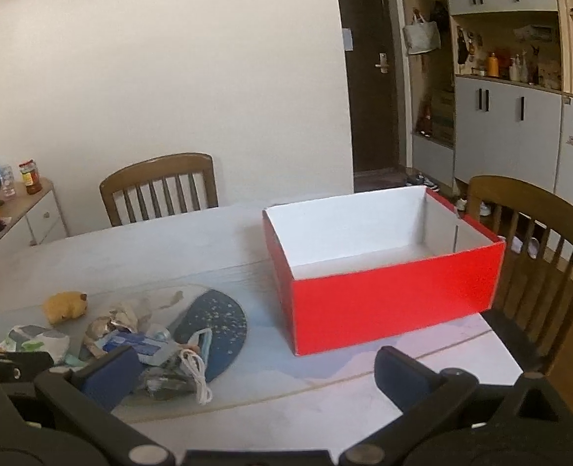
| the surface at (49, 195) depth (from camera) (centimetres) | 125.9 |
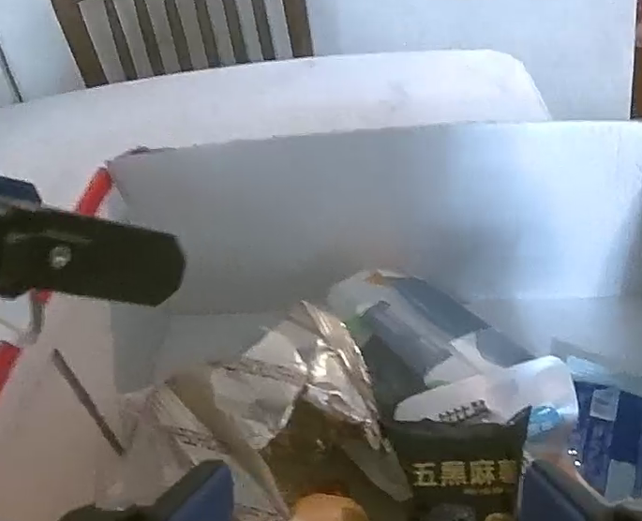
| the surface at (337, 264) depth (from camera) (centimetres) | 36.7 |
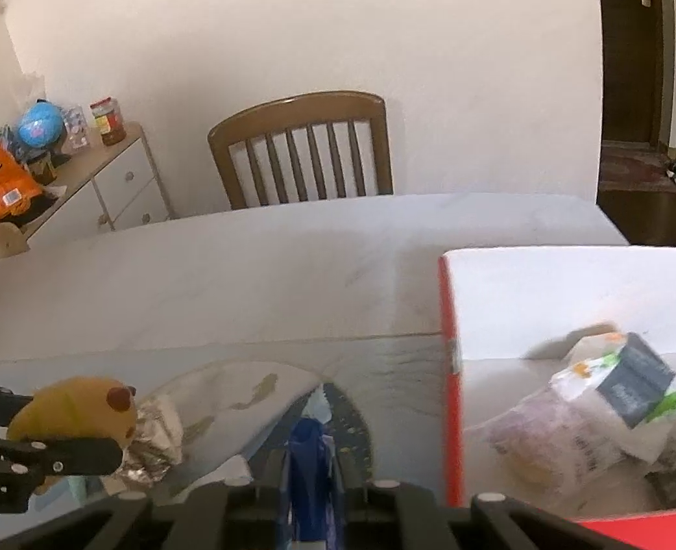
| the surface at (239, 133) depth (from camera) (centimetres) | 117.7 |
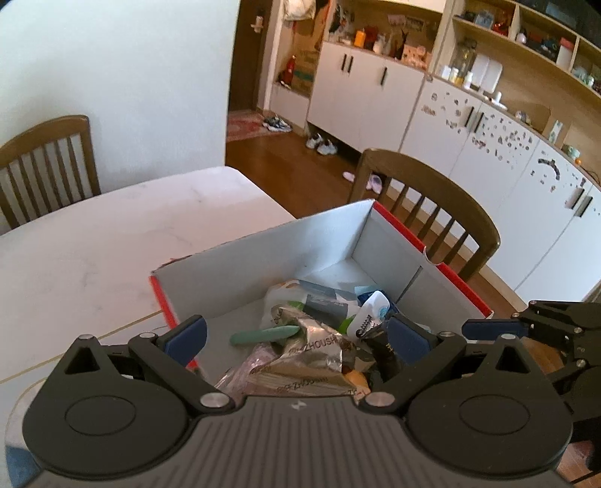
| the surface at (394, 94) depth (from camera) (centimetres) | 165.6 |
